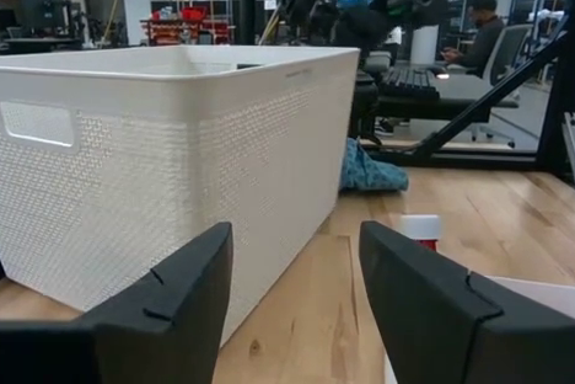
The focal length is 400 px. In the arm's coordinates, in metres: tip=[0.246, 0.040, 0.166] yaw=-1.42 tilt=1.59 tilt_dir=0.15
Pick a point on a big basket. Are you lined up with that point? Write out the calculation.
Big basket: at (150, 139)
Spot straight below the gripper: below the picture
Gap right in the picture: about -0.079 m
Gap up in the picture: about 0.134 m
Picture right, in the arm's axes = (cos(yaw), sin(yaw)) = (cos(-1.42), sin(-1.42)) = (0.150, -0.989)
Picture up, in the arm's axes = (-sin(yaw), cos(yaw)) = (0.989, 0.150)
Move = gap right * picture right + gap up * picture up = -0.079 * (0.150, -0.989) + 0.134 * (0.989, 0.150) = (0.121, 0.098) m
Target = tip + move = (0.246, 0.040) + (0.121, 0.098) = (0.367, 0.138) m
Length of the move = sqrt(0.121^2 + 0.098^2) = 0.156 m
Lined up (within 0.02 m)? 0.156 >= 0.02, so no
